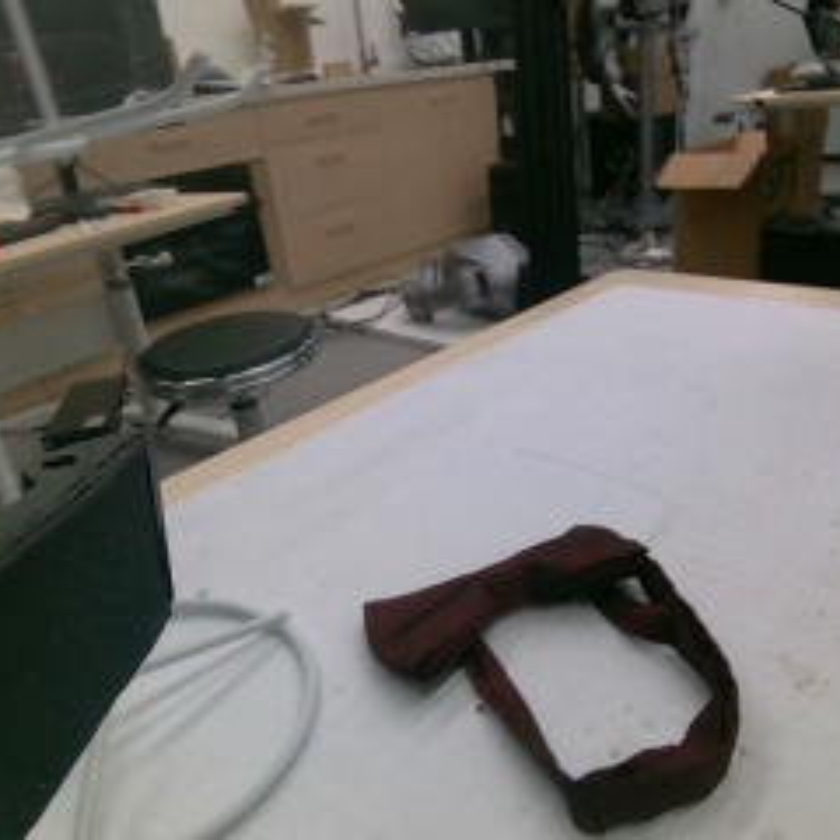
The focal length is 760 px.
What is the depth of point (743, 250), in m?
2.24
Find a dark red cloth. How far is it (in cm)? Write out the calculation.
Position in the image: (421, 624)
Endpoints: (477, 576), (723, 779)
Size in pixels = √((723 − 477)² + (779 − 576)²) = 319 px
Real size ≈ 11.8 cm
Depth = focal length × real size / size in pixels = 760 × 11.8 / 319 = 28.1 cm
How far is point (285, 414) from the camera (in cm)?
215.8
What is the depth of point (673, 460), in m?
0.42
